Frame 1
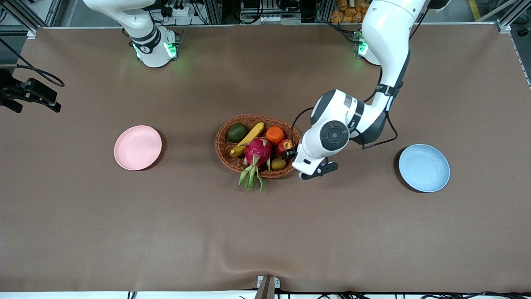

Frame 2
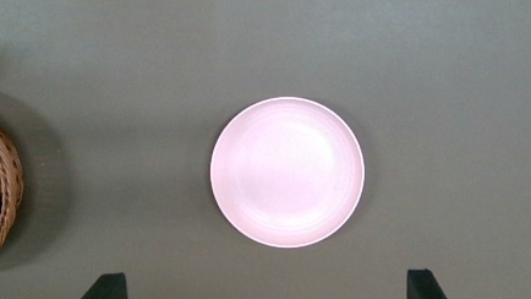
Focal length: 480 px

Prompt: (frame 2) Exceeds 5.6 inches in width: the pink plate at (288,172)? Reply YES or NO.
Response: YES

